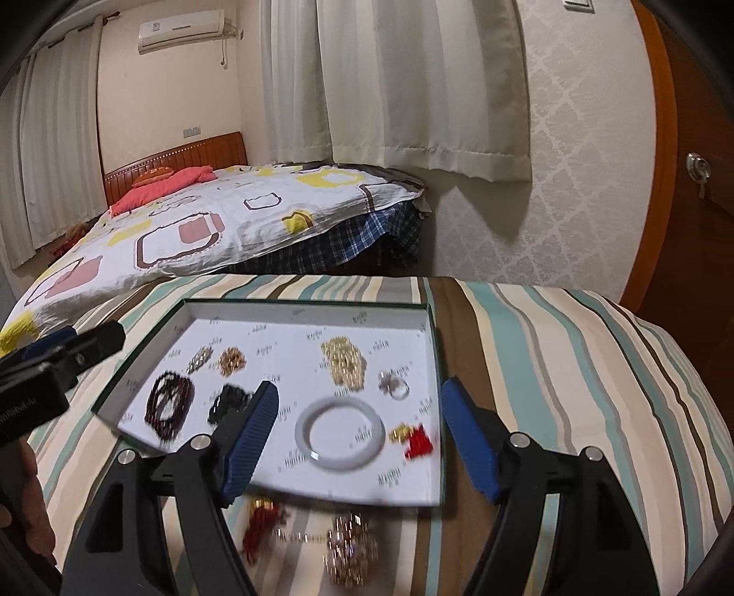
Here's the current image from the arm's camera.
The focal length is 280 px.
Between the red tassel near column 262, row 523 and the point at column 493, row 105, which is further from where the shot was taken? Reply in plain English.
It would be the point at column 493, row 105.
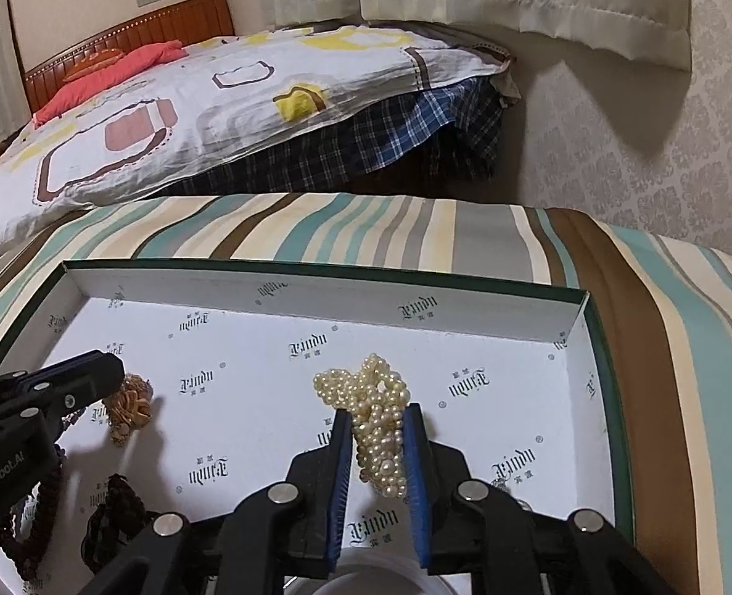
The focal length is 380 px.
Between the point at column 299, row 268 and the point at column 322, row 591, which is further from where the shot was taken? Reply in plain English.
It would be the point at column 299, row 268.
